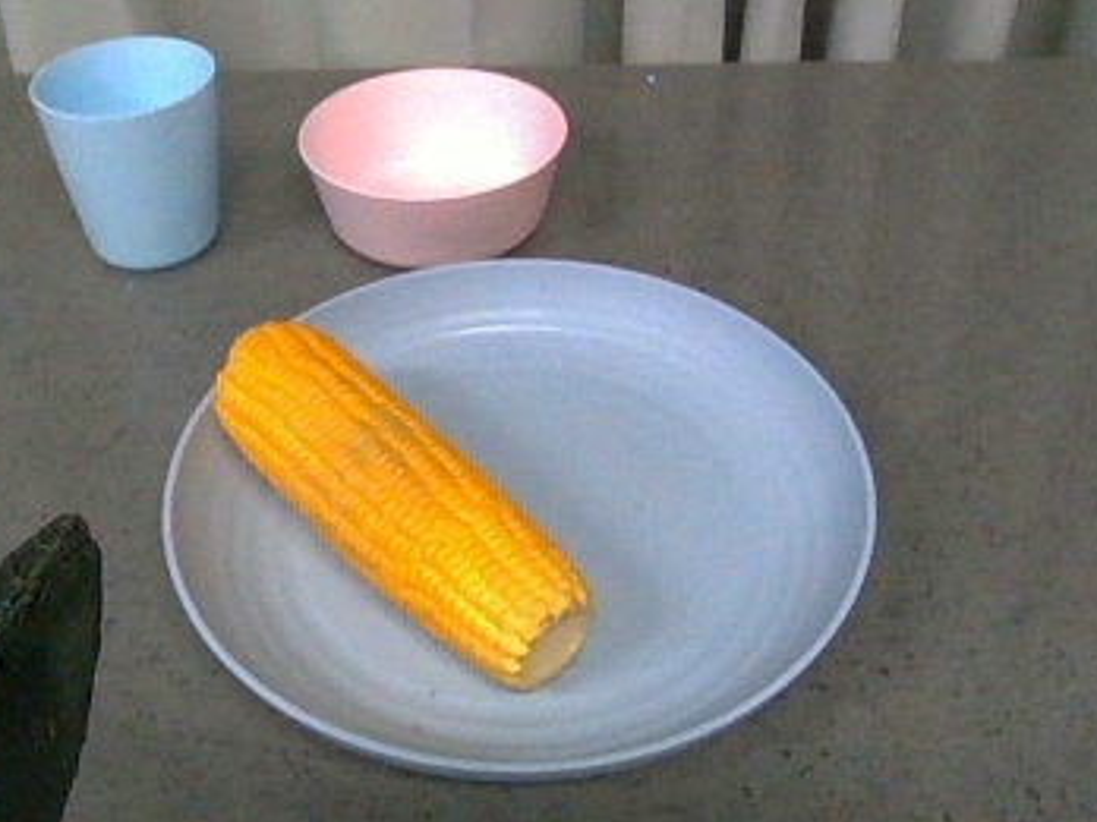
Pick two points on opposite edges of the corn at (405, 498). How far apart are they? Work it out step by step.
Real size ≈ 4.6 cm
Endpoints: (347, 562), (452, 448)
Apparent size = √((452 - 347)² + (562 - 448)²) = 155 px
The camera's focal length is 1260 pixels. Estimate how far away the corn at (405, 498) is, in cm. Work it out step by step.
Depth = focal length × real size / apparent size = 1260 × 4.6 / 155 = 37.4 cm
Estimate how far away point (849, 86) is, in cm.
71.2
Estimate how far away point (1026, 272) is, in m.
0.550
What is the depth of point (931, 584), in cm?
40.1
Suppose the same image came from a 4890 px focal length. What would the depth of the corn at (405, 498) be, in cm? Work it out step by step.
Depth = focal length × real size / apparent size = 4890 × 4.6 / 155 = 145.1 cm
